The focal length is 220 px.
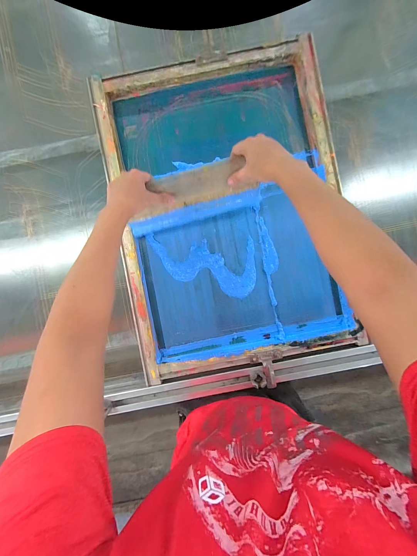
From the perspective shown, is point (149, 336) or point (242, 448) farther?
point (149, 336)

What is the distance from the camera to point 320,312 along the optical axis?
57.6cm

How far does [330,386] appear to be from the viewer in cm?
131.3

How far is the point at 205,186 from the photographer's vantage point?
47.4cm

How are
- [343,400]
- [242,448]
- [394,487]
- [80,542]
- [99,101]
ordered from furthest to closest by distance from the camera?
1. [343,400]
2. [99,101]
3. [242,448]
4. [394,487]
5. [80,542]

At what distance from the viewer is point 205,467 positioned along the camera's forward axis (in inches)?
9.97

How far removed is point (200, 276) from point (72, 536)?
0.482m

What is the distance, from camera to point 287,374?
58.1cm

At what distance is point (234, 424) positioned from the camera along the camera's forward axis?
34.5cm

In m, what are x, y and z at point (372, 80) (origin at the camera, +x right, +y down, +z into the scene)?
(0.423, -0.509, 0.566)

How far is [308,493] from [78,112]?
878mm

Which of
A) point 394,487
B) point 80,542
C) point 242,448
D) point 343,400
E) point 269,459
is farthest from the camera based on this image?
point 343,400

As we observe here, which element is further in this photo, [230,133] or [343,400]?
[343,400]

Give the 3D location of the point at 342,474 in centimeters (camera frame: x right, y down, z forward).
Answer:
(13.1, 19.2, 21.4)

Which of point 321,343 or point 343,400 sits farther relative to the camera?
point 343,400

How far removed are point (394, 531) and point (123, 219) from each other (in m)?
0.473

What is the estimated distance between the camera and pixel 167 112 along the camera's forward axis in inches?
23.29

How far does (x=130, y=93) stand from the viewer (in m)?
0.572

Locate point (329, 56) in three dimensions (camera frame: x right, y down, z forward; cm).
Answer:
(41.6, -76.3, 75.5)

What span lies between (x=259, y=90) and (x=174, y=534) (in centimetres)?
82.0

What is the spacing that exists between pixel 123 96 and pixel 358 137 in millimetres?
631

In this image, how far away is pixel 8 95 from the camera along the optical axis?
23.08 inches
